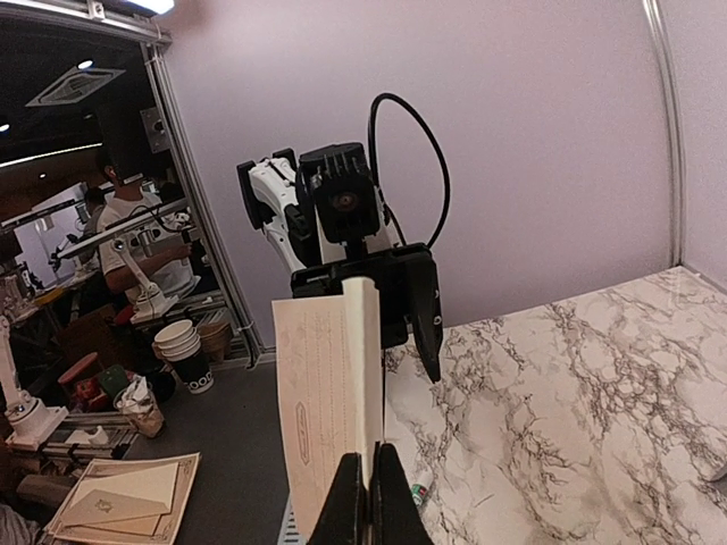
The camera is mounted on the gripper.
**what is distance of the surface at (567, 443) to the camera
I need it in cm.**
around 41.2 cm

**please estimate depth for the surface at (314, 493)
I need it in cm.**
around 14.7 cm

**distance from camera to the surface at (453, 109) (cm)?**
around 66.7 cm

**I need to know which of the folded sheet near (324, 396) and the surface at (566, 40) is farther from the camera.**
the surface at (566, 40)

